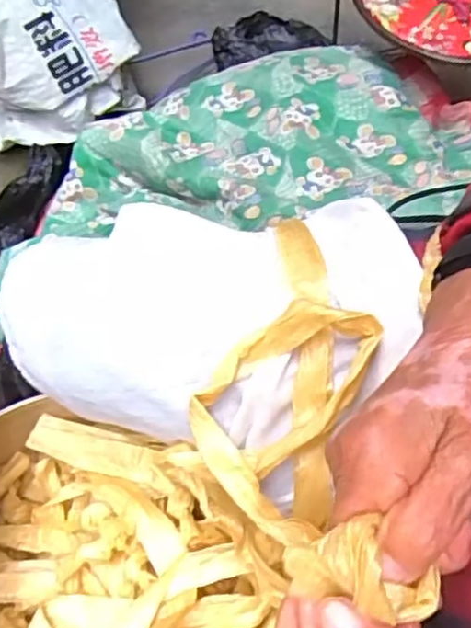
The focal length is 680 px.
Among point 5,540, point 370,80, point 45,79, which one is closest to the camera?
point 5,540

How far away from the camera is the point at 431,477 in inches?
9.23

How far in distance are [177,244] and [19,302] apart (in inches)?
4.22

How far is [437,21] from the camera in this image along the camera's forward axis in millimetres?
774

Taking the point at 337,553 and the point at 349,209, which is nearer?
the point at 337,553

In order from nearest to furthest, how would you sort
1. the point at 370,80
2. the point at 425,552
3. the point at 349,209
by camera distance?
1. the point at 425,552
2. the point at 349,209
3. the point at 370,80

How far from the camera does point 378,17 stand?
0.788m

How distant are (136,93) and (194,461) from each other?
0.726 meters

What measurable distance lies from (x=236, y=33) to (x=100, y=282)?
0.798m

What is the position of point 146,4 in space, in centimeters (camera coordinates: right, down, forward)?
(-15.7, -55.2, 118.4)

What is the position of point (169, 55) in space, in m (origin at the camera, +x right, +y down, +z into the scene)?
(-0.112, -0.443, 1.144)

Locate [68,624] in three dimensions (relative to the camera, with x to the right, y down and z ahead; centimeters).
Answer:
(-11.4, 21.1, 48.1)

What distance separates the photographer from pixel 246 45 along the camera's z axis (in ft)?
3.594

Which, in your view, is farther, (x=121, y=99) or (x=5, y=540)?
(x=121, y=99)

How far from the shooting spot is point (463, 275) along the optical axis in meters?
0.289

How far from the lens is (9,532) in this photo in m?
0.532

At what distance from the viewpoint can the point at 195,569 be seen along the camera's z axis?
18.89 inches

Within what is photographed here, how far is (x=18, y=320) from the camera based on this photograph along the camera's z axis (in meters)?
0.437

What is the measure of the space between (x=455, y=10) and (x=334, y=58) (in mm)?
152

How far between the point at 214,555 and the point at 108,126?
1.835 feet

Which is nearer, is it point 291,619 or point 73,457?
point 291,619

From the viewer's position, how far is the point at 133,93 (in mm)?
1000

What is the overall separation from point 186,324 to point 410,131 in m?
0.476
